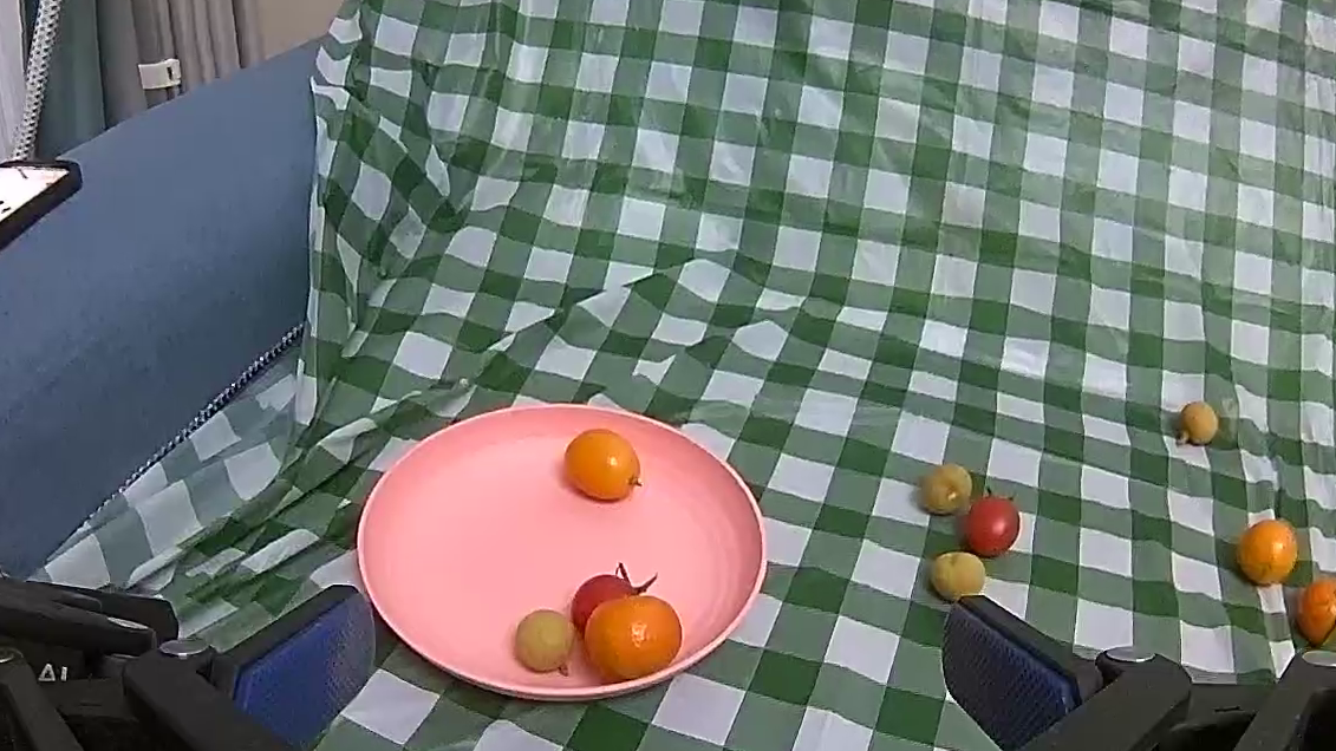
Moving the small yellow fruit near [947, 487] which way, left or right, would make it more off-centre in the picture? Right
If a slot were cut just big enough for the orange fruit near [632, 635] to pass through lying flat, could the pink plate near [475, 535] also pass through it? No
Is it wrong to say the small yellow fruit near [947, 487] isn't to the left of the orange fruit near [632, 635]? No
